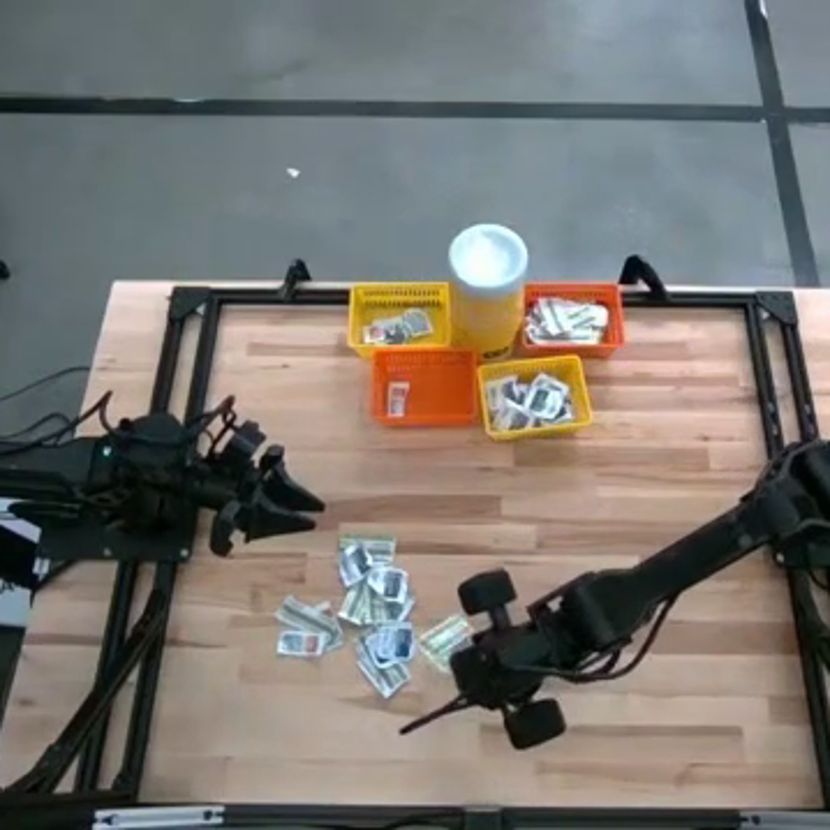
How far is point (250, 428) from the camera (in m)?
0.847
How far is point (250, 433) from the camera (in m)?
0.840
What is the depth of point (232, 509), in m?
0.787
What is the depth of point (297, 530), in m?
0.851
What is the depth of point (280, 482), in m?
0.891
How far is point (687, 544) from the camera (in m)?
0.666
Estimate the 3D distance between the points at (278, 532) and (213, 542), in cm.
8.0
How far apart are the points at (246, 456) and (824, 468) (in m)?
0.594
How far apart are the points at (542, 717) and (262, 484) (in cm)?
42.1
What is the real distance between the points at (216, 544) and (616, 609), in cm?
42.4
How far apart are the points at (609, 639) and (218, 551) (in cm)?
42.0
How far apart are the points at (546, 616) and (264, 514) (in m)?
0.346
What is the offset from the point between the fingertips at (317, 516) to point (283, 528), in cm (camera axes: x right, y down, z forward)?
-3.4, 0.9, -2.8
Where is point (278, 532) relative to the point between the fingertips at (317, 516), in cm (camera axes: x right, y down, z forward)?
-4.0, 1.5, -2.6
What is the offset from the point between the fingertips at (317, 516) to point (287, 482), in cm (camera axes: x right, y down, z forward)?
-4.0, -3.9, 2.0
